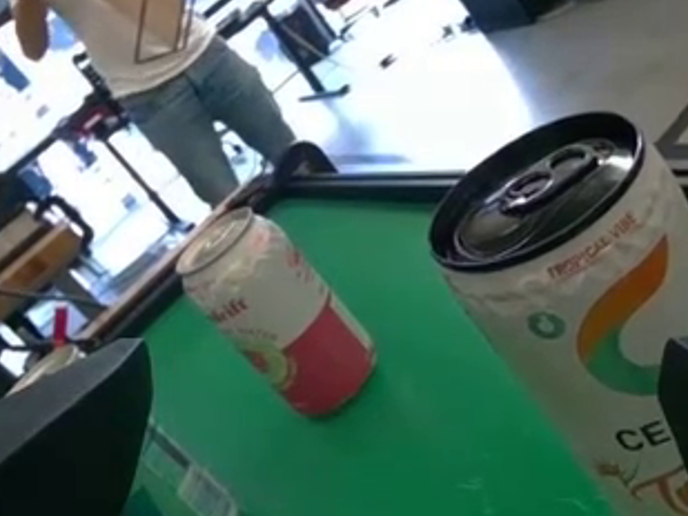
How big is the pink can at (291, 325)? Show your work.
Real span ≈ 13.5 cm
Opposite edges: (203, 228), (356, 395)
Span in pixels = √((356 - 203)² + (395 - 228)²) = 226 px
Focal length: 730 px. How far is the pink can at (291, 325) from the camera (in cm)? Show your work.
Depth = focal length × real span / span in pixels = 730 × 13.5 / 226 = 43.6 cm
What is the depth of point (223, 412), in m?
0.530
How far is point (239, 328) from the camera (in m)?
0.403
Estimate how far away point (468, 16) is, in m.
3.482
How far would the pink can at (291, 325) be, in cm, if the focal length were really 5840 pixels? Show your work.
Depth = focal length × real span / span in pixels = 5840 × 13.5 / 226 = 348.8 cm
